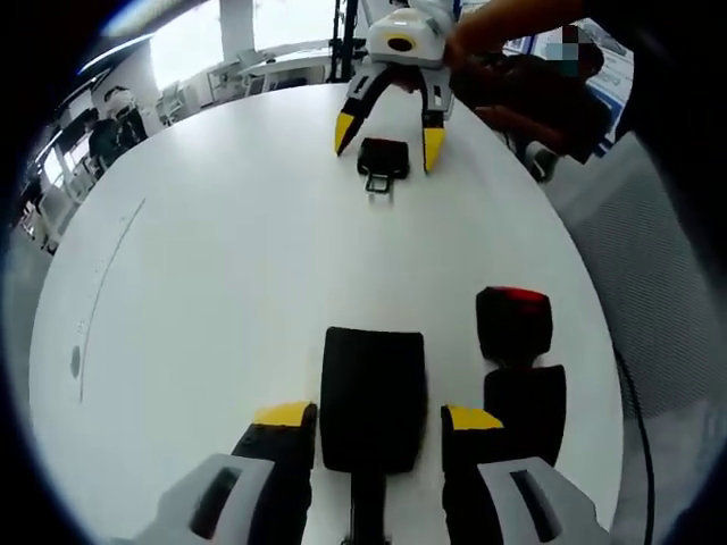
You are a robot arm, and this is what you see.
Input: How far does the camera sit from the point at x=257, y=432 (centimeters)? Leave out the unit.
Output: 7.1
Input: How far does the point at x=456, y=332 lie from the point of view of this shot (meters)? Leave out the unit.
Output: 0.152
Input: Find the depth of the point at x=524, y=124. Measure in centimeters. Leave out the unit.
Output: 55.9
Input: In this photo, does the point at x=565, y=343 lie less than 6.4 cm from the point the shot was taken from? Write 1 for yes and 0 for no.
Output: 0
